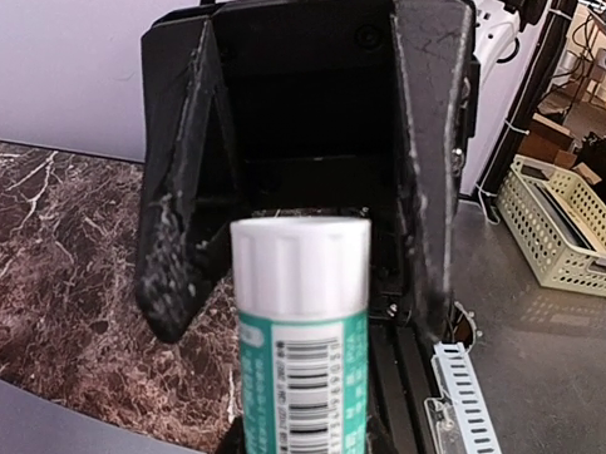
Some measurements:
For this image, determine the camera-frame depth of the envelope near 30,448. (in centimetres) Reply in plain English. The envelope near 30,448 appears at a camera distance of 24.2 cm.
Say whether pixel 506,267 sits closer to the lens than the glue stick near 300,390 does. no
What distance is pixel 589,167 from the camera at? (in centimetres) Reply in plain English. Pixel 589,167 has a depth from the camera of 303.4 cm.
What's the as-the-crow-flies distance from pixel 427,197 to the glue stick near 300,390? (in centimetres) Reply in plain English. Measured point to point, pixel 427,197 and the glue stick near 300,390 are 3.7 cm apart.
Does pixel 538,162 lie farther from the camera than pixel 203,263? yes
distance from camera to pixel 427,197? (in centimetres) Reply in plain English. Measured from the camera, pixel 427,197 is 6.9 cm away.
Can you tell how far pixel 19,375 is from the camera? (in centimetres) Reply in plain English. From where the picture was taken, pixel 19,375 is about 28.7 cm away.
